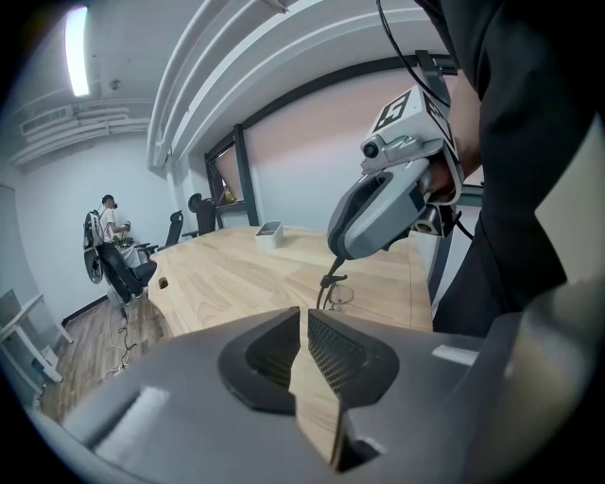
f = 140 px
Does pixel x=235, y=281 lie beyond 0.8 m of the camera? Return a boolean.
false

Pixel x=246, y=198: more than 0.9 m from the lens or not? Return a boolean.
true

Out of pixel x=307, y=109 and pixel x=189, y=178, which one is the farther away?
pixel x=189, y=178

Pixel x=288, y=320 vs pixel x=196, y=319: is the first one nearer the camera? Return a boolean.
true

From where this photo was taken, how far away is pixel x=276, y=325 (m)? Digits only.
0.079

